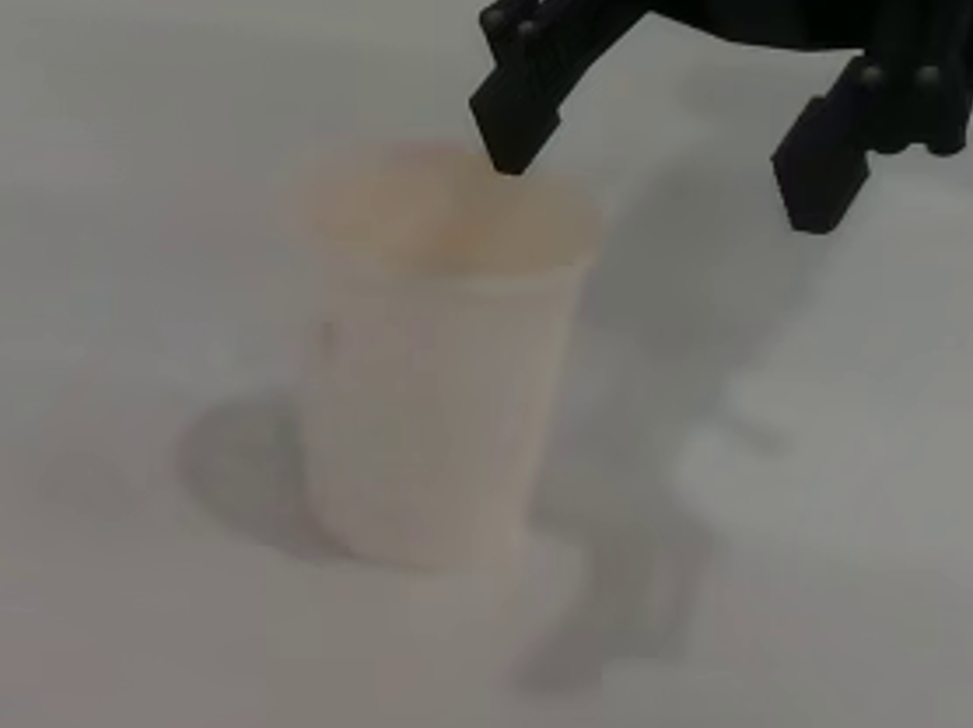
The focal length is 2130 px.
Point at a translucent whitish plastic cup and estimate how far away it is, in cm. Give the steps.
Location: (435, 358)
Edges: (367, 556), (472, 150)
Apparent size = √((472 - 367)² + (556 - 150)²) = 419 px
Real size ≈ 9.8 cm
Distance from the camera = focal length · real size / apparent size = 2130 · 9.8 / 419 = 49.8 cm
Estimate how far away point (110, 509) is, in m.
0.51
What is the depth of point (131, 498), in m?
0.51
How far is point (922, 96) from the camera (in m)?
0.40
